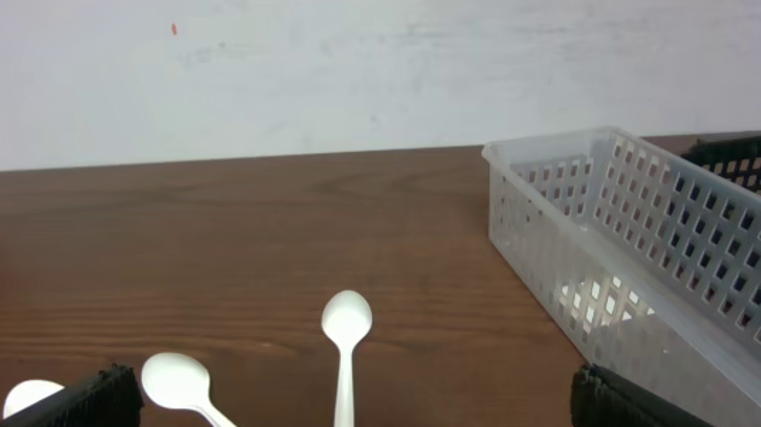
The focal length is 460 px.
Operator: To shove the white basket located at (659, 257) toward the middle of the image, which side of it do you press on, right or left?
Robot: Right.
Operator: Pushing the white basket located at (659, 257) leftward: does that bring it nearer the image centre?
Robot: Yes.
